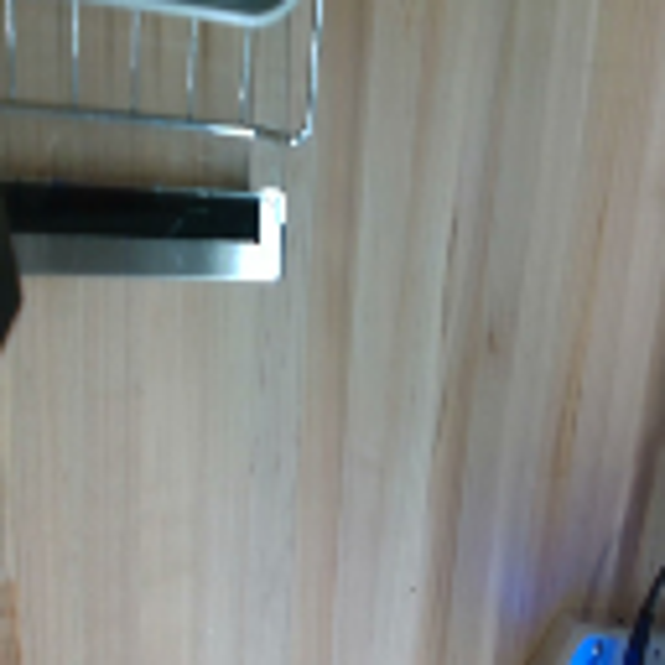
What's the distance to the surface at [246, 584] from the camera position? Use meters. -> 0.428 metres.
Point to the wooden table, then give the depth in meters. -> [418, 392], 0.425 metres
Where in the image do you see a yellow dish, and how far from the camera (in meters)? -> I can't spot any yellow dish.
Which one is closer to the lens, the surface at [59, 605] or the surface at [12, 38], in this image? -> The surface at [12, 38].
